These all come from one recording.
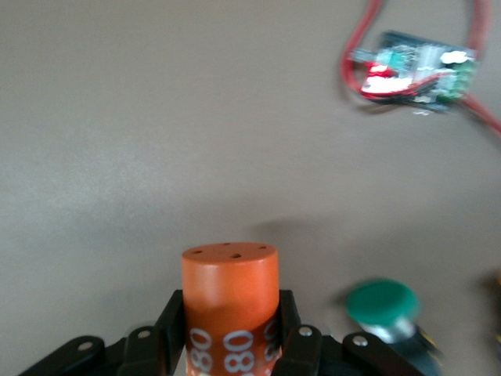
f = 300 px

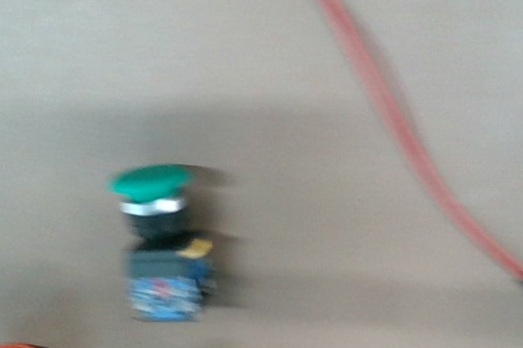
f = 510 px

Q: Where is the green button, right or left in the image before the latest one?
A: right
